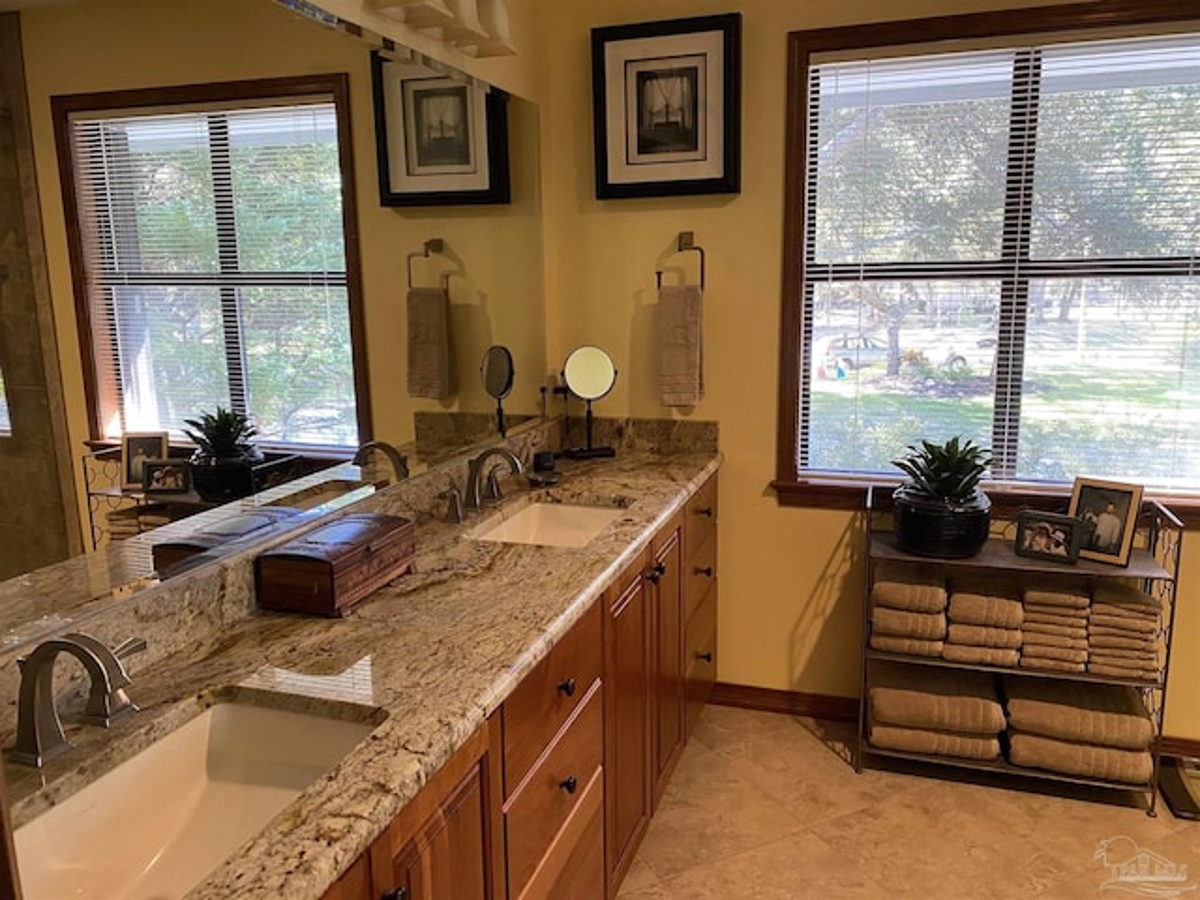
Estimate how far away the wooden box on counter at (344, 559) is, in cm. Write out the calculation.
Opposite edges: (256, 605), (414, 533)
True size: about 32.3 cm
Apparent size = sqrt((414 - 256)^2 + (605 - 533)^2) = 174 px
Focal length: about 910 px
Depth = focal length * true size / apparent size = 910 * 32.3 / 174 = 168.9 cm
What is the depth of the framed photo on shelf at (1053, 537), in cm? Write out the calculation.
Opposite edges: (1015, 528), (1083, 540)
True size: about 20.0 cm
Apparent size = sqrt((1083 - 1015)^2 + (540 - 528)^2) = 69 px
Depth = focal length * true size / apparent size = 910 * 20.0 / 69 = 263.8 cm
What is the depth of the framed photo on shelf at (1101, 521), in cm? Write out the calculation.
Opposite edges: (1111, 480), (1093, 561)
True size: about 24.0 cm
Apparent size = sqrt((1111 - 1093)^2 + (561 - 480)^2) = 83 px
Depth = focal length * true size / apparent size = 910 * 24.0 / 83 = 263.1 cm
